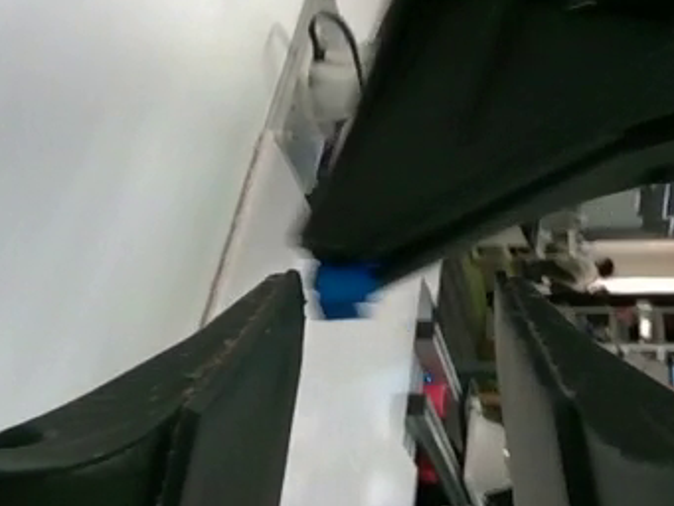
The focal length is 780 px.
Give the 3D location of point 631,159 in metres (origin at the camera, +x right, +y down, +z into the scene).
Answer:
(0.065, -0.021, 0.163)

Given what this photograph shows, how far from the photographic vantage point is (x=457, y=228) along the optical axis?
0.514 feet

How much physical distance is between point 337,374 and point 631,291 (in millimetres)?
5061

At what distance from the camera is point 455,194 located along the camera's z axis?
0.490 feet

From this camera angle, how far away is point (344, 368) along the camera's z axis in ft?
2.491

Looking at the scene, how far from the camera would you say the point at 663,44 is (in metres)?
0.151

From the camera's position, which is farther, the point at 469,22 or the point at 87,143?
the point at 87,143

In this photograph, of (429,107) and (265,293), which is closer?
(265,293)

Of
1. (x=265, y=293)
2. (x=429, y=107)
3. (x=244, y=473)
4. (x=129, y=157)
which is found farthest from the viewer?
(x=129, y=157)

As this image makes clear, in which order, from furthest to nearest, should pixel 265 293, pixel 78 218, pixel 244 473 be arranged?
pixel 78 218 → pixel 265 293 → pixel 244 473

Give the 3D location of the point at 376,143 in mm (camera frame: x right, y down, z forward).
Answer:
(8, -23, 158)

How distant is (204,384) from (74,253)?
1.010 feet

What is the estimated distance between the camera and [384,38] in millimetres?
166

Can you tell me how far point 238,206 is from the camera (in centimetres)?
55.4

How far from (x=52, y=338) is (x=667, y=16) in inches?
12.13

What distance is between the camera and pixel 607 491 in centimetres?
6.6

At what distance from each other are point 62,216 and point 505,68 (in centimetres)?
27.3

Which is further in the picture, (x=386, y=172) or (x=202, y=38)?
(x=202, y=38)

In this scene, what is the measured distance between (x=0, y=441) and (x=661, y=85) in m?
0.130

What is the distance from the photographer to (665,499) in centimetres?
5.0

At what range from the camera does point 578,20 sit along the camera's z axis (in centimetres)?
15.9

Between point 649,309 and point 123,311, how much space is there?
17.701 feet

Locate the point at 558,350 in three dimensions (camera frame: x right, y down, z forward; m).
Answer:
(0.030, 0.013, 0.102)
